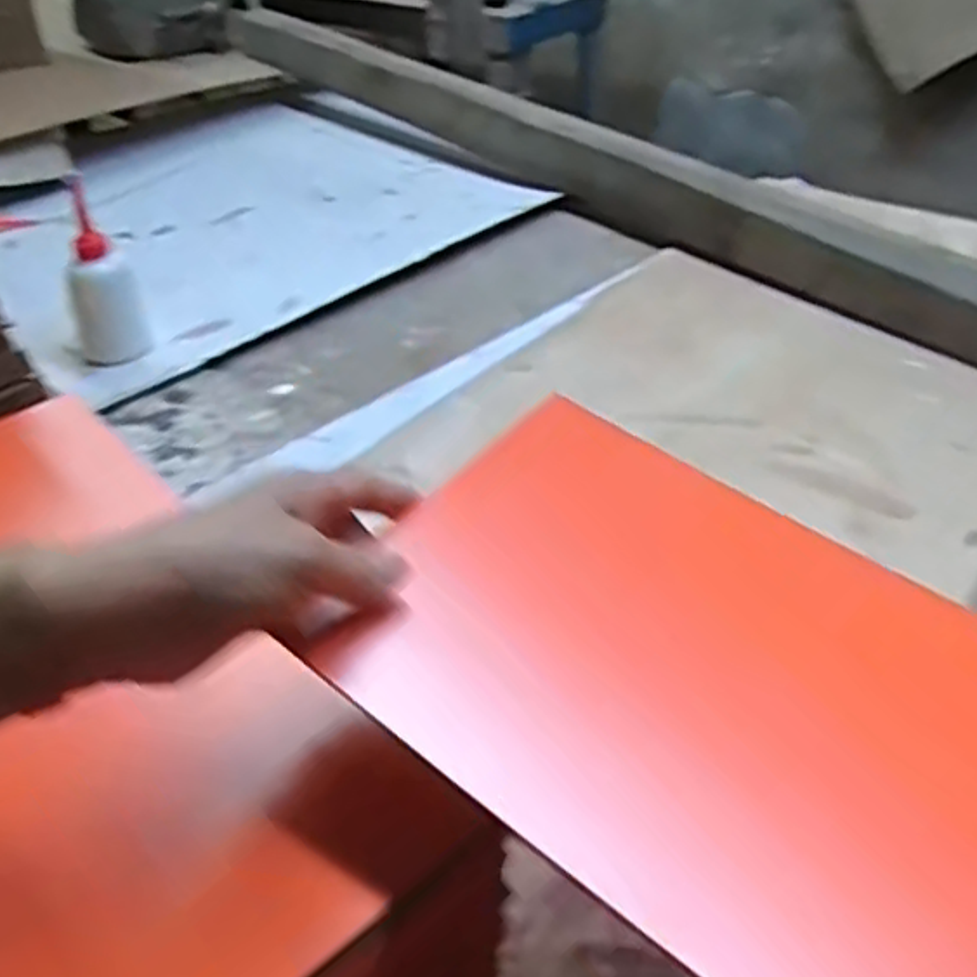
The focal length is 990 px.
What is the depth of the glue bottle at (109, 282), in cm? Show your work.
Edges: (76, 174), (121, 365)
Actual size ≈ 17.5 cm
Size in pixels = sqrt((121 - 76)^2 + (365 - 174)^2) = 196 px
Distance = focal length * actual size / size in pixels = 990 * 17.5 / 196 = 88.4 cm
